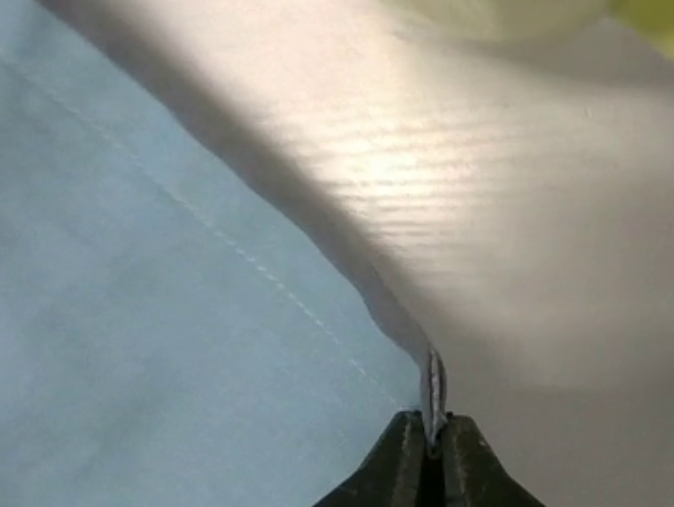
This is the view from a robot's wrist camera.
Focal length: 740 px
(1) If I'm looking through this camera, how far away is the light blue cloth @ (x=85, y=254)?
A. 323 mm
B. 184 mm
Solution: B. 184 mm
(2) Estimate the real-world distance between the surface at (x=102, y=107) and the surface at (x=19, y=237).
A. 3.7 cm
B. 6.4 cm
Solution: A. 3.7 cm
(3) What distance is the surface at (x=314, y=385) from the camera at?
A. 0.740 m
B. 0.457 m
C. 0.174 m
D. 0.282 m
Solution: C. 0.174 m
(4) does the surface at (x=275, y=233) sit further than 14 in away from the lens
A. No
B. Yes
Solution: A. No
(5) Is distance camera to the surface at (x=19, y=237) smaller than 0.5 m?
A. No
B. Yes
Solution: B. Yes
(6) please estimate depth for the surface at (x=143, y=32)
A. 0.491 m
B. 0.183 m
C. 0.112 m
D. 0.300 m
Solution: B. 0.183 m
